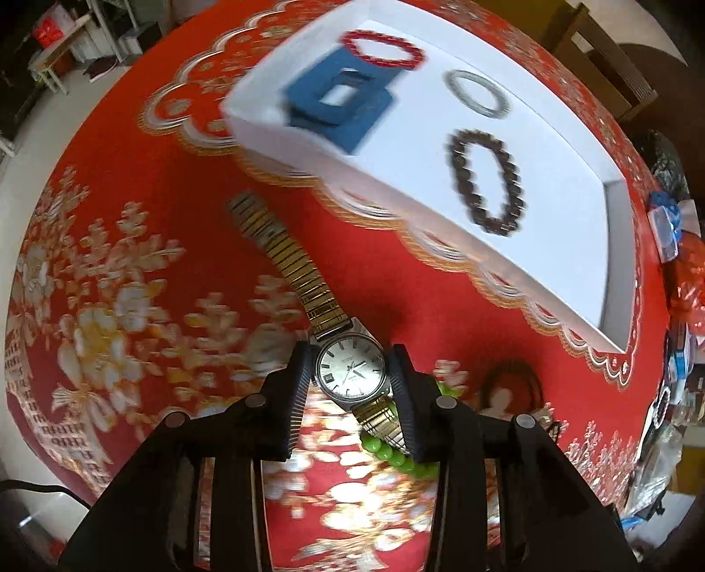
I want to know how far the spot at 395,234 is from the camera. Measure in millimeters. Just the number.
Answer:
143
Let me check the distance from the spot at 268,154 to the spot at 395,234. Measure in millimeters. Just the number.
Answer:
84
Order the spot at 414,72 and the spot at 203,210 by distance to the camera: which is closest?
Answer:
spot at 203,210
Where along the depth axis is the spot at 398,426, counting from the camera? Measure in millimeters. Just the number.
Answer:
122
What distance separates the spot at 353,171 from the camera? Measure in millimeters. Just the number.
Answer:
116
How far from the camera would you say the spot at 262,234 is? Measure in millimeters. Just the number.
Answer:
130
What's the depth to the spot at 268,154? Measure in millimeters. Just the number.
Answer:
133
